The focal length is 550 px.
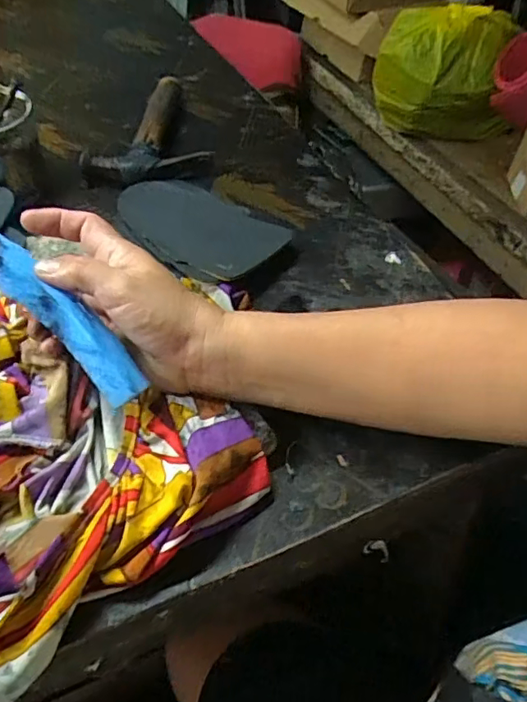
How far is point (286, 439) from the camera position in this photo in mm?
354

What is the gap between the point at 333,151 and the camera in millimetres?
1399

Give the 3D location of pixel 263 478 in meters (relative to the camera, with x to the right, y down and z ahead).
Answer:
(-0.001, 0.075, 0.324)

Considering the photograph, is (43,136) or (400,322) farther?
(43,136)

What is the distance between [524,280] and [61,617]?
36.41 inches

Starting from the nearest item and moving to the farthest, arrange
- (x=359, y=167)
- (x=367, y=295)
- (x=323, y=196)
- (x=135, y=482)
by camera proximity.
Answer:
(x=135, y=482), (x=367, y=295), (x=323, y=196), (x=359, y=167)

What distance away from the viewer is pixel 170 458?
0.311 m

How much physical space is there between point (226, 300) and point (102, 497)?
17.6 cm

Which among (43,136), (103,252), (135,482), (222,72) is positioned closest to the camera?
(135,482)

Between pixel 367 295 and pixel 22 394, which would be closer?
pixel 22 394

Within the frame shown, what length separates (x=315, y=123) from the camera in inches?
55.37

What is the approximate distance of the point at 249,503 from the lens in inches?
12.49

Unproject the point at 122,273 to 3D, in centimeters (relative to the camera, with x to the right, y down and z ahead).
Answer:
(-8.1, -4.4, 31.2)

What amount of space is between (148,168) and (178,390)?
0.266 meters

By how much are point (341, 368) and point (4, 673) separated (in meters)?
0.228

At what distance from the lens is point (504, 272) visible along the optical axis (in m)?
1.003

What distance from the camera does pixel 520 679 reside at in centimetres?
33.3

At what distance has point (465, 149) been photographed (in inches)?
44.22

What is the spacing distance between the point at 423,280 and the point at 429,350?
16.4cm

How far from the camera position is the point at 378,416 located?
325mm

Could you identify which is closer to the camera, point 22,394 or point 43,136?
point 22,394

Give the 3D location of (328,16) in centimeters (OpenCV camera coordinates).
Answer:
(13.1, -69.0, 116.4)

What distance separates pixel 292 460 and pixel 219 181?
1.011ft
